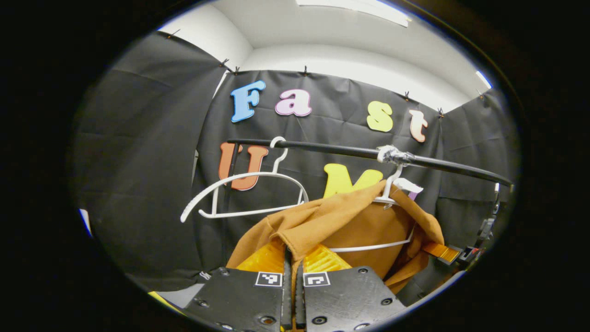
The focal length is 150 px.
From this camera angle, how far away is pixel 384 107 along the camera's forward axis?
691 millimetres

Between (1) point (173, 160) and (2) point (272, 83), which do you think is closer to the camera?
(1) point (173, 160)

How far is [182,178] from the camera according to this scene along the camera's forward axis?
2.102ft

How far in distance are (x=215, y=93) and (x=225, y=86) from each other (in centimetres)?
8.4

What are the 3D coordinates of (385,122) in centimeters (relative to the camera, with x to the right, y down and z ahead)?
(52.2, -29.3, 68.5)

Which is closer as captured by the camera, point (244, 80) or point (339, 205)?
point (339, 205)

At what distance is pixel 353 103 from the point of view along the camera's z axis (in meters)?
0.713

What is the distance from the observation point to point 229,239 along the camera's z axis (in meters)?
0.753

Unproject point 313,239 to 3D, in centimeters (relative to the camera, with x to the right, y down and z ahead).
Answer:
(1.6, 6.6, 10.6)

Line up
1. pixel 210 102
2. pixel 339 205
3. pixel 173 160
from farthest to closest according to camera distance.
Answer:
pixel 210 102, pixel 173 160, pixel 339 205

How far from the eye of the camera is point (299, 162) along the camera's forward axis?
0.714m

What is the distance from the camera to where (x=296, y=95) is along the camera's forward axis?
0.742 m

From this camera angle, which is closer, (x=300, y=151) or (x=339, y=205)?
(x=339, y=205)

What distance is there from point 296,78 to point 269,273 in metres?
1.002

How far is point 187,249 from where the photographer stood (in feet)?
2.034

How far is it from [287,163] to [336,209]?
1.904 feet

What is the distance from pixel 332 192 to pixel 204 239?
2.946 ft

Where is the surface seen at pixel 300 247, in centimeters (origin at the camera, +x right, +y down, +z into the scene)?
(0.5, 6.8, 9.6)

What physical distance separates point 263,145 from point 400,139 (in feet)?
2.550

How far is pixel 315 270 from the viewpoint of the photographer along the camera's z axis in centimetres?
7.2

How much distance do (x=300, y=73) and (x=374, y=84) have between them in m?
0.532

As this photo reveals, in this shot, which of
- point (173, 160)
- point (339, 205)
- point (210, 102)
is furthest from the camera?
point (210, 102)

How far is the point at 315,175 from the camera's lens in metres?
0.701
